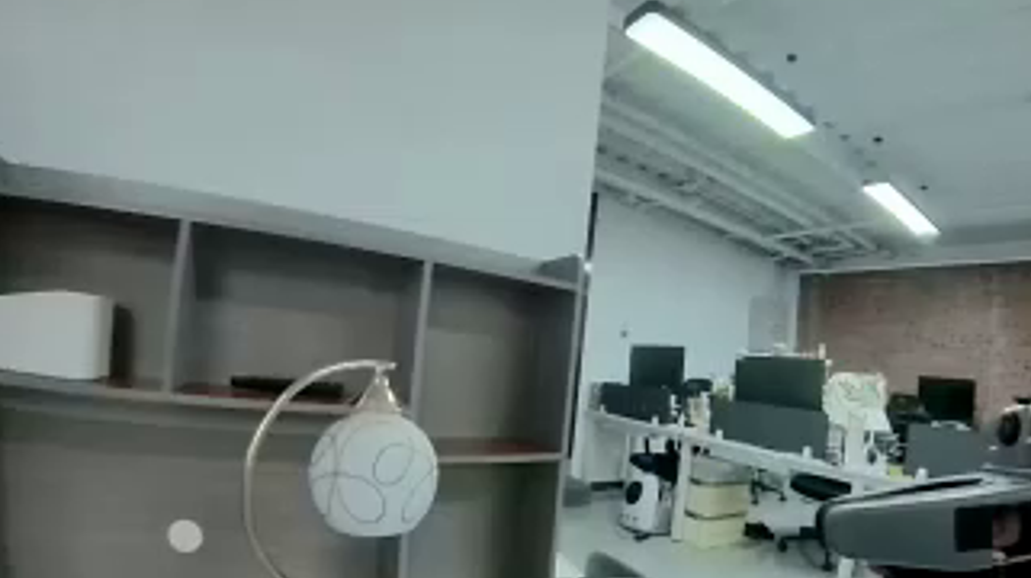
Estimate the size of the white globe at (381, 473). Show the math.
Actual size ~ 12.6 cm
Edges: (309, 473), (435, 473)
Size in the image = 435 - 309 = 126 px
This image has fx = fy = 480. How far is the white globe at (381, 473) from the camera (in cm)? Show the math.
Distance = focal length * actual size / size in the image = 480 * 12.6 / 126 = 48.0 cm
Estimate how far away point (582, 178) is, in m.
0.969
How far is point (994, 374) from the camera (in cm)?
385.6
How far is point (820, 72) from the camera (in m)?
2.457
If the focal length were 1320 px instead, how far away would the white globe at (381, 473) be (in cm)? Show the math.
Distance = focal length * actual size / size in the image = 1320 * 12.6 / 126 = 132.0 cm
